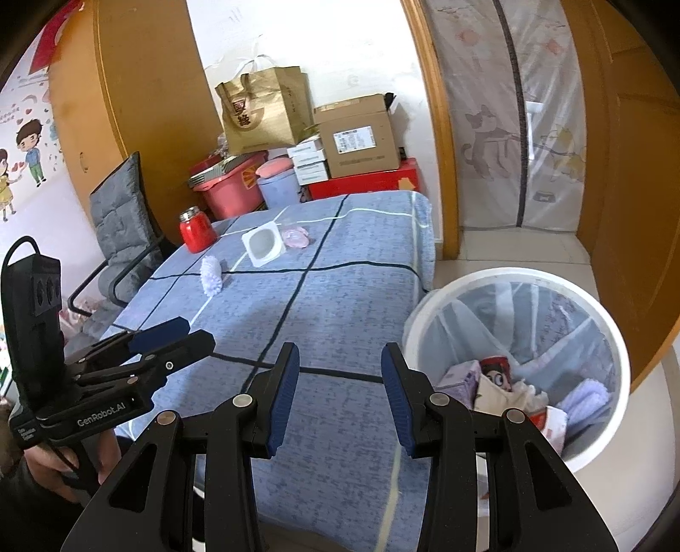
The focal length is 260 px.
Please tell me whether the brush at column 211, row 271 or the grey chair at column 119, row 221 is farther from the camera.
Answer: The grey chair.
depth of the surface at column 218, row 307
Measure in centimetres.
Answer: 36.1 cm.
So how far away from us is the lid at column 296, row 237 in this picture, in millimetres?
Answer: 421 mm.
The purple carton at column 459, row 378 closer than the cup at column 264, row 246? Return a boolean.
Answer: True
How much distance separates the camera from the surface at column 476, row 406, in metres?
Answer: 0.221 m.
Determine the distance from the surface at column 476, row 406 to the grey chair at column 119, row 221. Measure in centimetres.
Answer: 98.0 cm.
